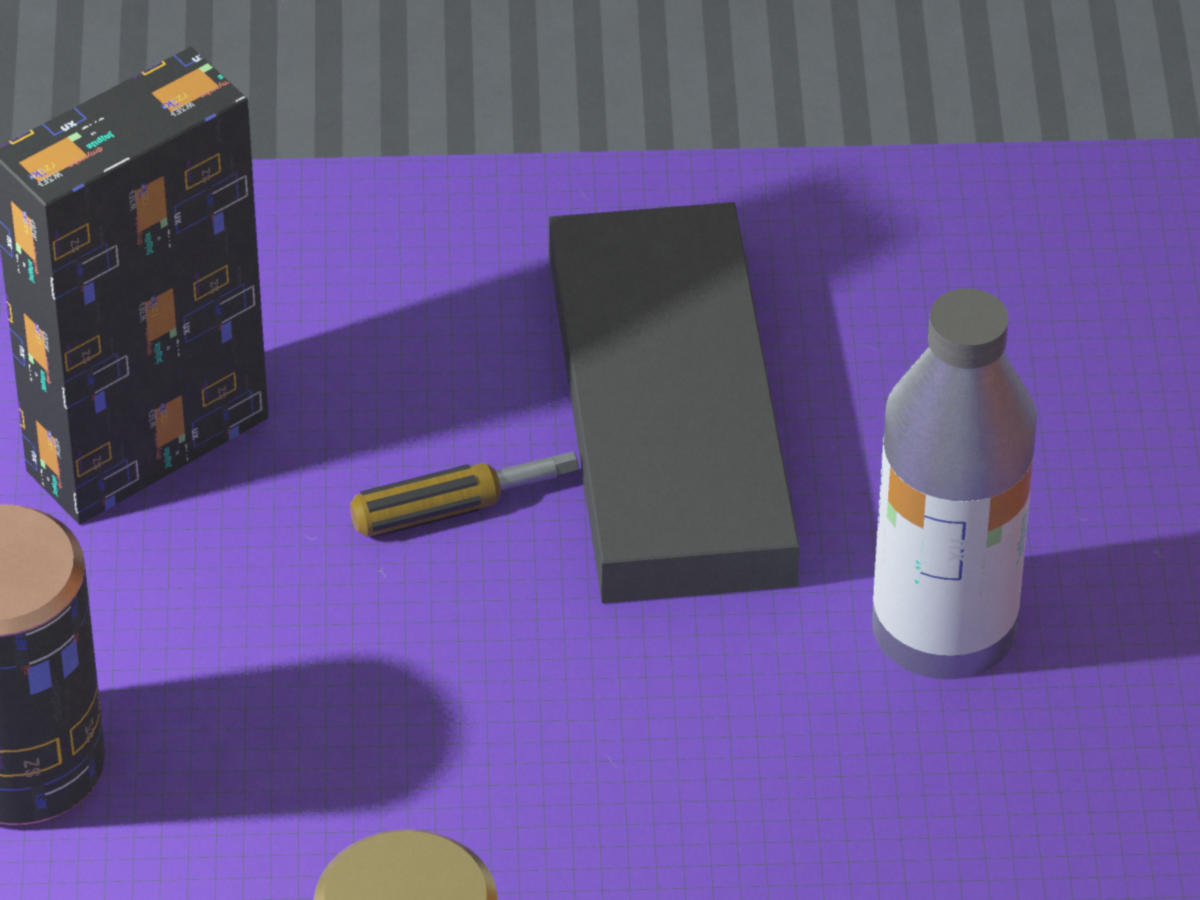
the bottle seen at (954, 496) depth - 2.0 meters.
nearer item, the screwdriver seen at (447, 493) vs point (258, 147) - The screwdriver seen at (447, 493).
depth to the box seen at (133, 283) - 2.1 meters.
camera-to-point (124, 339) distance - 2.1 meters.
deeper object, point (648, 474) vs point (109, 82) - Point (109, 82).
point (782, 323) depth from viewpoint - 2.2 meters.
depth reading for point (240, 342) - 2.1 meters.
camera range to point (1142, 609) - 2.1 meters.
